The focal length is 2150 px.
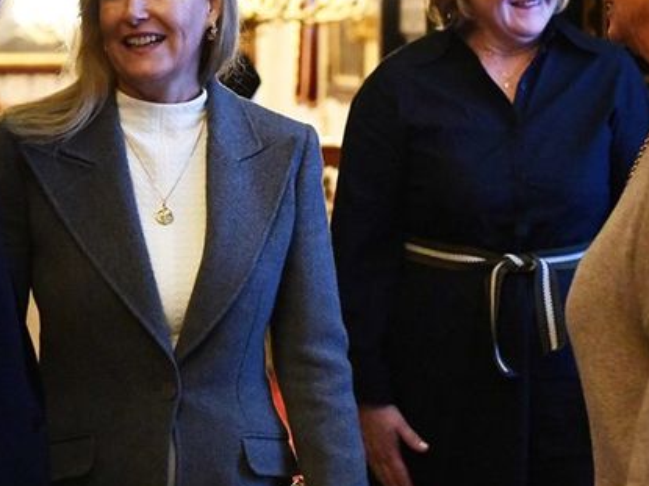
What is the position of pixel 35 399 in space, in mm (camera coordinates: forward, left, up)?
(2449, 331, -179)

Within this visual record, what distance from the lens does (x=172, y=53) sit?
3.04m

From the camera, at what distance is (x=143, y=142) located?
305 cm

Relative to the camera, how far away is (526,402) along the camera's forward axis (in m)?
3.57

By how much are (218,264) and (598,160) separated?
37.2 inches

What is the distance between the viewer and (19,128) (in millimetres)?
3037

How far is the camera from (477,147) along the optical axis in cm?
360

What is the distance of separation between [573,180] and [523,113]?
14 cm

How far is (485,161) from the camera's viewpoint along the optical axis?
3.59m

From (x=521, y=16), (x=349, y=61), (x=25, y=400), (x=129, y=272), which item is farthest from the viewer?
(x=349, y=61)

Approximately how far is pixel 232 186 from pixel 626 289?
2.46ft

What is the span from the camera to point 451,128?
11.9 feet

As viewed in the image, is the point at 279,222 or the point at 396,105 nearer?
the point at 279,222

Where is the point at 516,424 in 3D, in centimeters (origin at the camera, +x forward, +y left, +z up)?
(358, -32, -30)

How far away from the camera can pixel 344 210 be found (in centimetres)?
369

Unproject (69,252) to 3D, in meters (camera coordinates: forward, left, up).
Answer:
(2.96, 0.35, -0.01)

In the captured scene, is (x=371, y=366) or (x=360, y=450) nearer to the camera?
(x=360, y=450)

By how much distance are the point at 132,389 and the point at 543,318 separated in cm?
88

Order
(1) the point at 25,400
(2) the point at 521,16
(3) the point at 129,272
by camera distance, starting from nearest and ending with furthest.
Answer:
(1) the point at 25,400 < (3) the point at 129,272 < (2) the point at 521,16

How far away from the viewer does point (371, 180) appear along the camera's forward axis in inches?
145

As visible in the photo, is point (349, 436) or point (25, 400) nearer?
point (25, 400)

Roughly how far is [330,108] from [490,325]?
991 cm

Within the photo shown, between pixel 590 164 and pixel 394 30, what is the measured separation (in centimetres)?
230
